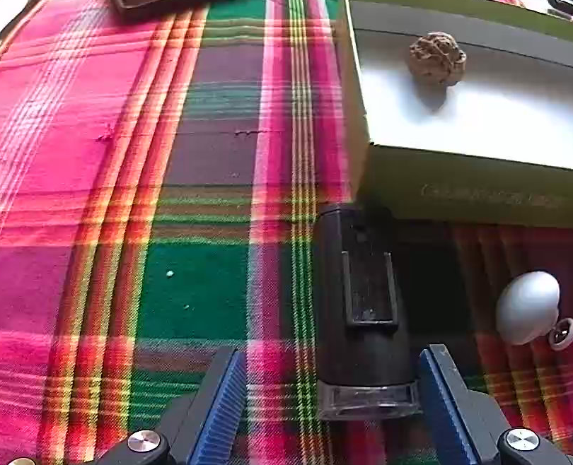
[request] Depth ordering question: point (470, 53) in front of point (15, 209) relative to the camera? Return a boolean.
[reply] false
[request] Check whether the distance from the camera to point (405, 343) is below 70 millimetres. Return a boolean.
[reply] false
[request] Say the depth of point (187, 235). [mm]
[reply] 154 millimetres
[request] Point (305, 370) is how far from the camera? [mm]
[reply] 128 millimetres
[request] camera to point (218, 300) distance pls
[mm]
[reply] 140 millimetres
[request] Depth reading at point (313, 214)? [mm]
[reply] 160 millimetres
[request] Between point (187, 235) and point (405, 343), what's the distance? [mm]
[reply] 84 millimetres
